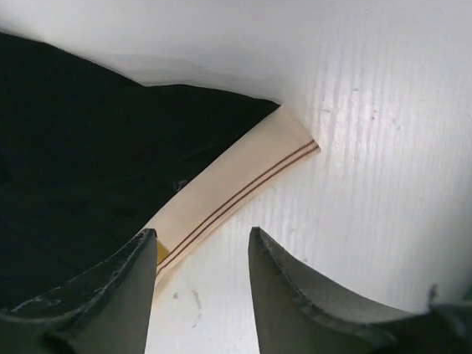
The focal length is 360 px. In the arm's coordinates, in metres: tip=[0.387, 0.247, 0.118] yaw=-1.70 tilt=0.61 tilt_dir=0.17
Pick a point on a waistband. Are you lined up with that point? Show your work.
Waistband: at (235, 188)
Spot straight below the gripper: (228, 174)
Offset right in the picture ≈ 0.004 m
Offset up in the picture ≈ -0.010 m
Picture right, in the arm's axes = (cos(yaw), sin(yaw)) = (cos(-1.70), sin(-1.70)) = (-0.129, -0.992)
Picture up, in the arm's axes = (-sin(yaw), cos(yaw)) = (0.992, -0.129)
Move = offset right · picture right + offset up · picture up = 0.004 · (-0.129, -0.992) + (-0.010) · (0.992, -0.129) = (-0.010, -0.003) m
Target = tip + move = (0.387, 0.247) + (-0.010, -0.003) = (0.377, 0.244) m
Length of the move = √((-0.010)² + (-0.003)²) = 0.010 m
Lined up (within 0.02 m)? 0.010 < 0.02, so yes
